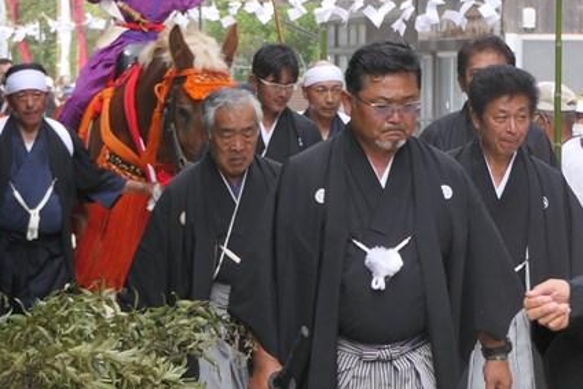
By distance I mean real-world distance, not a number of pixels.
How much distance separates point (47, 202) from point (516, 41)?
12.2m

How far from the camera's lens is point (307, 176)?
6.58m

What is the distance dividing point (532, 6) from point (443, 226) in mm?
15443

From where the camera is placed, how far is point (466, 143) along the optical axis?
8.12 metres

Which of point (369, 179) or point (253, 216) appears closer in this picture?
point (369, 179)

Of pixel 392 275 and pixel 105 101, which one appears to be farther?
pixel 105 101

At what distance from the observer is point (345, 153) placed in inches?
260

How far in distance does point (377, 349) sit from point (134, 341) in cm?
82

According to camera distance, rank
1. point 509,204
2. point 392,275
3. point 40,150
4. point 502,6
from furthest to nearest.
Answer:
1. point 502,6
2. point 40,150
3. point 509,204
4. point 392,275

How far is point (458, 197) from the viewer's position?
661 centimetres

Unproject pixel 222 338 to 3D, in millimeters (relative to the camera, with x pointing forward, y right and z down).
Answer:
(7482, -267, 556)

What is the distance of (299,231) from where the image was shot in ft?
21.3

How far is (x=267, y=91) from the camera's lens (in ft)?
33.5

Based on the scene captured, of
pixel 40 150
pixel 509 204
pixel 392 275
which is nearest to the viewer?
pixel 392 275

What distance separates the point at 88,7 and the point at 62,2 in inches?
19.3

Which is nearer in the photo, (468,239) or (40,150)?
(468,239)

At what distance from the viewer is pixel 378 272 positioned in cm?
637

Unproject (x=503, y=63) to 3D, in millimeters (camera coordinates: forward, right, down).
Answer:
(8398, 912, -561)

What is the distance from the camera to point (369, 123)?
21.4ft

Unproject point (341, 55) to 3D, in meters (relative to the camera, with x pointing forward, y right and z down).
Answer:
(27.35, 0.70, -1.95)

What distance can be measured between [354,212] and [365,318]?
0.36 metres

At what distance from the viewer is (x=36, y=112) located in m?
10.2

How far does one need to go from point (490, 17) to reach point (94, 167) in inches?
252
